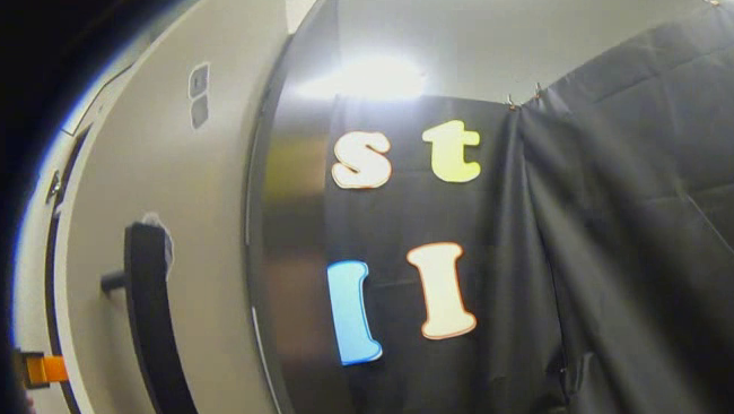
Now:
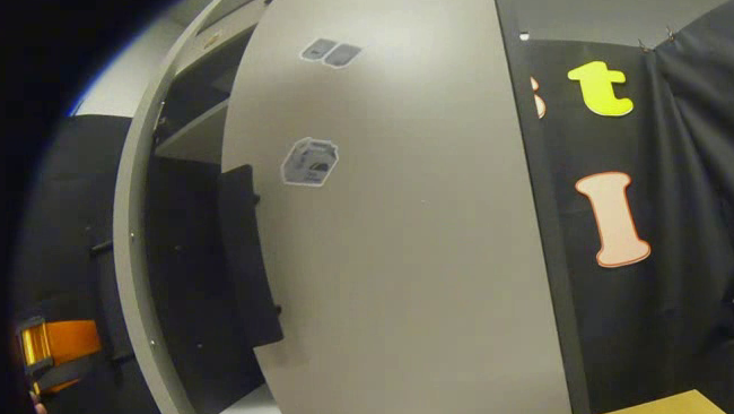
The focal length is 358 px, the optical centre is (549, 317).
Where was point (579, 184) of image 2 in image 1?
[411, 255]
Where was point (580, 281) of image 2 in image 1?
[403, 351]
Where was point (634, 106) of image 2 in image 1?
[481, 171]
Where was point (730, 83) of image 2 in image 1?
[576, 149]
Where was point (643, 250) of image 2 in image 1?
[468, 322]
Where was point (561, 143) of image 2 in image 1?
[401, 210]
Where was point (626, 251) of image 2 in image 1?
[451, 323]
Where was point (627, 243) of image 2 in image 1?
[453, 315]
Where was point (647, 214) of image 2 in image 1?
[478, 285]
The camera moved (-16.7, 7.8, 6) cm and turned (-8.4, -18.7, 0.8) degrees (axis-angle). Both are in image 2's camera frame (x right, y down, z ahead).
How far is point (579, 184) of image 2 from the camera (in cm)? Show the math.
Same point in image 1: (411, 255)
Lens distortion: too large to triangulate
Depth ≈ 95.8 cm
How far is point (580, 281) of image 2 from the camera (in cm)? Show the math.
Same point in image 1: (403, 351)
Lens distortion: too large to triangulate
Depth ≈ 98.6 cm
